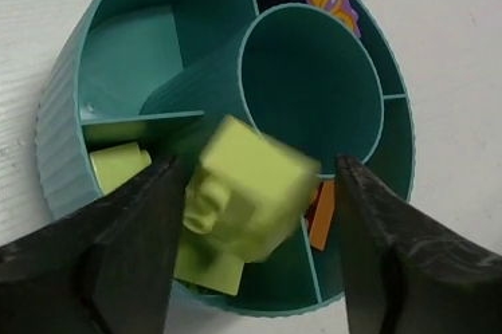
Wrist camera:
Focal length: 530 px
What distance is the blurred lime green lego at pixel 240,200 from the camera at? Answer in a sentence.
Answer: I'd say 14.5 cm.
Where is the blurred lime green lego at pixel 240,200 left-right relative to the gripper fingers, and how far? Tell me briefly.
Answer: Close to 0.5 cm to the left.
